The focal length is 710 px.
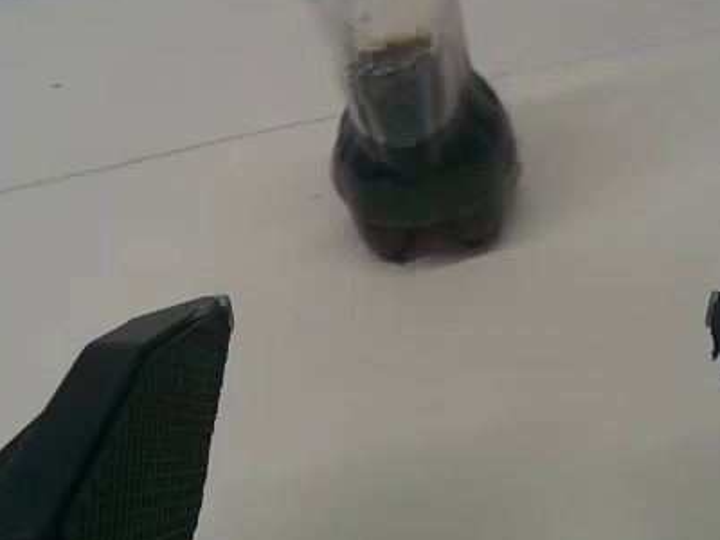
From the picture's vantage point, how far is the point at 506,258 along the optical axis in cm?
21.6

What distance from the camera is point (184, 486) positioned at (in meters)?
0.084

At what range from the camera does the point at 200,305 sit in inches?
3.78

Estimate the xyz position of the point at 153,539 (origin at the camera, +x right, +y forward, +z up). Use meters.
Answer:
(-0.021, 0.075, -0.028)

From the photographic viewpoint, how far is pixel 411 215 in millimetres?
207

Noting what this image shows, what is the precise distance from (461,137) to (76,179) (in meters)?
0.200

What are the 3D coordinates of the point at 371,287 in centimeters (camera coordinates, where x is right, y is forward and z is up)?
(0.4, 22.0, -0.5)

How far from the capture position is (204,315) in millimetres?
94

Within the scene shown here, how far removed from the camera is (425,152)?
0.646 feet

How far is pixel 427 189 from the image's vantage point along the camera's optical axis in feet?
0.662

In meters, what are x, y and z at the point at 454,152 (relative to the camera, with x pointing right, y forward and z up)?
(0.027, 0.198, 0.033)

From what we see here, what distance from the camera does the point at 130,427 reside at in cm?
7.0

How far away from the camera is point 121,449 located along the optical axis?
2.66 inches
